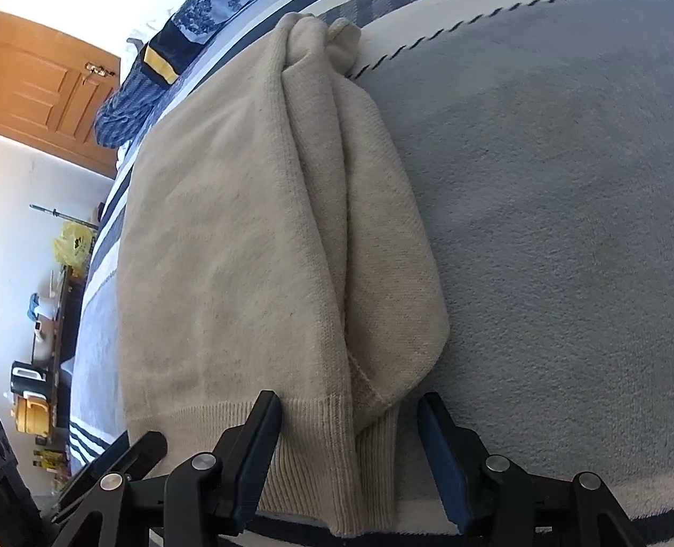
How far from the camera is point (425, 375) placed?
105 millimetres

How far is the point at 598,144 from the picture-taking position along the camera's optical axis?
3.38 inches

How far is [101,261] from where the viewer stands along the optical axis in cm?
56.0

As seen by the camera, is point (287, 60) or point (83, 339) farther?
point (83, 339)

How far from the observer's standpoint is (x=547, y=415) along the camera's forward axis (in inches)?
3.03

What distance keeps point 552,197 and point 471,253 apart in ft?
0.121

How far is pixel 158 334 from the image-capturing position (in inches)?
7.16

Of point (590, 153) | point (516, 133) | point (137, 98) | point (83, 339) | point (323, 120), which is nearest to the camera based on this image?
point (590, 153)

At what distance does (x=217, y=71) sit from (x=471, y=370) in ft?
0.885

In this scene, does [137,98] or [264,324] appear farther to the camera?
[137,98]

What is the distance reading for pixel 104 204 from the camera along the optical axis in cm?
199.1

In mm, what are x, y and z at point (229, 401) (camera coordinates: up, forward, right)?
(-58, 137, -50)

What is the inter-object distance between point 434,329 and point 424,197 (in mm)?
55

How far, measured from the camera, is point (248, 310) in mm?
138

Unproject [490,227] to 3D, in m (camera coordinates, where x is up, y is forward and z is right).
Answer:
(0.018, 0.106, 0.054)

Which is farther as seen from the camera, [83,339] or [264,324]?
[83,339]

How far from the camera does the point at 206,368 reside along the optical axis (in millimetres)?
151

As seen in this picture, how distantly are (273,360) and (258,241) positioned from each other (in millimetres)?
52

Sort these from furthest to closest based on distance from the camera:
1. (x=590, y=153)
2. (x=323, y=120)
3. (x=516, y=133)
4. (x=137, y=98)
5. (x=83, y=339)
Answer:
(x=137, y=98), (x=83, y=339), (x=323, y=120), (x=516, y=133), (x=590, y=153)

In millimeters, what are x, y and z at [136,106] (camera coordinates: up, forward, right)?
(527, 766, -605)

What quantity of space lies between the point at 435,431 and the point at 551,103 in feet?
0.439

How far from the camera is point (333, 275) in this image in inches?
4.76

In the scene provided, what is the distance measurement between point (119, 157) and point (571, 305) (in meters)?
1.318
